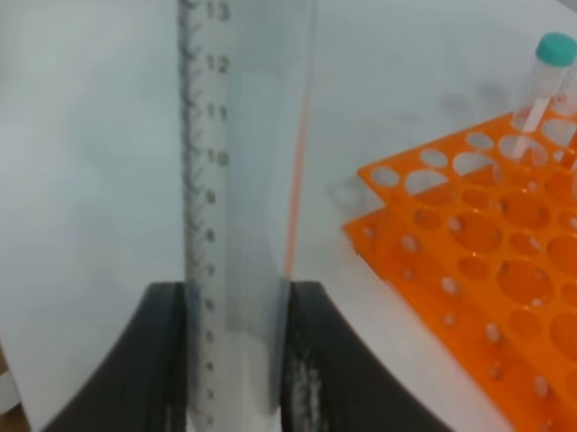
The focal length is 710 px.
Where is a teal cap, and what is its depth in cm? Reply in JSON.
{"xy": [556, 49], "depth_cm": 40.8}
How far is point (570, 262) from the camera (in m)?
0.381
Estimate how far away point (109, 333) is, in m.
0.390
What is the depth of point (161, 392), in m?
0.083
